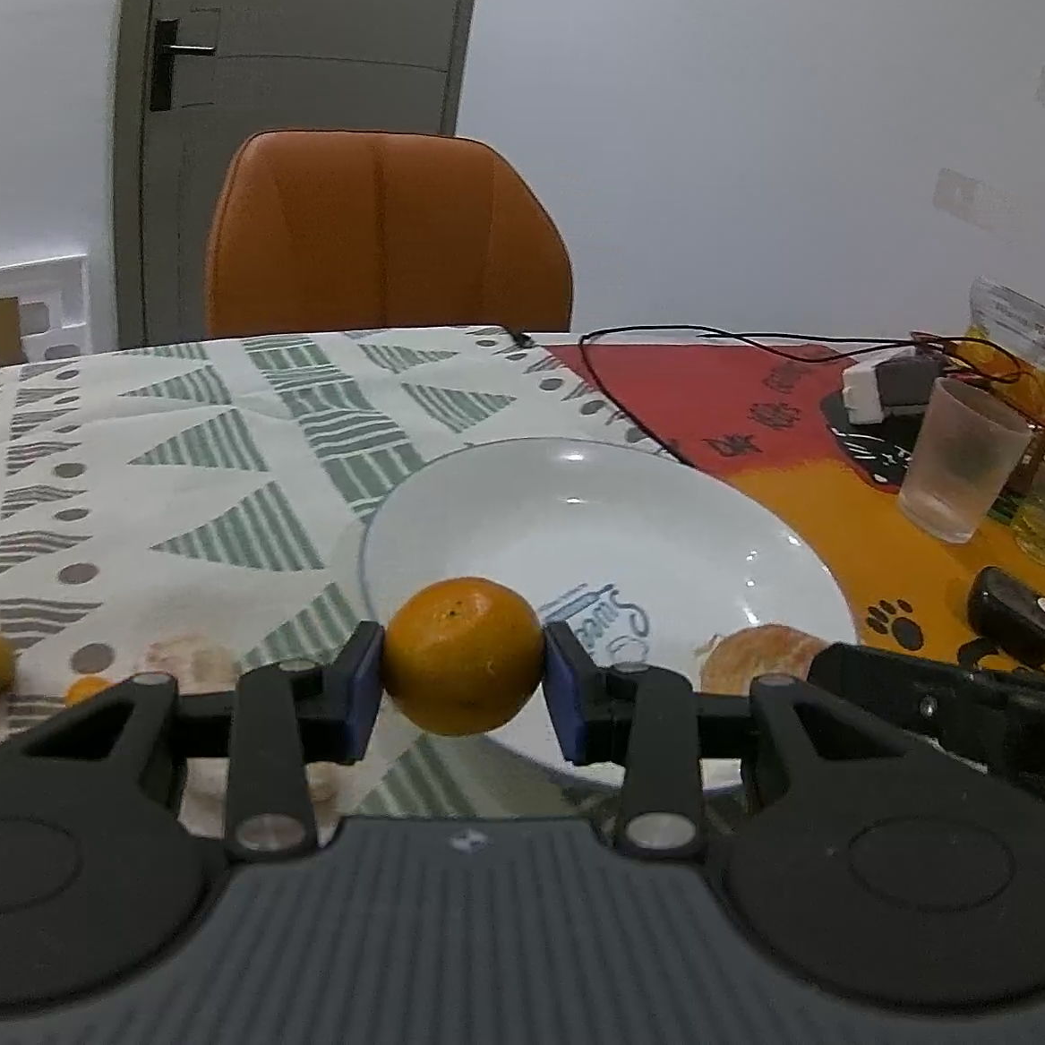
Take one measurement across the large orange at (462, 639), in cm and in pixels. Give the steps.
Real size ≈ 3.4 cm
Opposite edges: (462, 578), (462, 734)
Size in pixels = 734 − 578 = 156 px
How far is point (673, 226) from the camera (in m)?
1.039
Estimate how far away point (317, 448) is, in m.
0.372
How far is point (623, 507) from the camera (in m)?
0.331
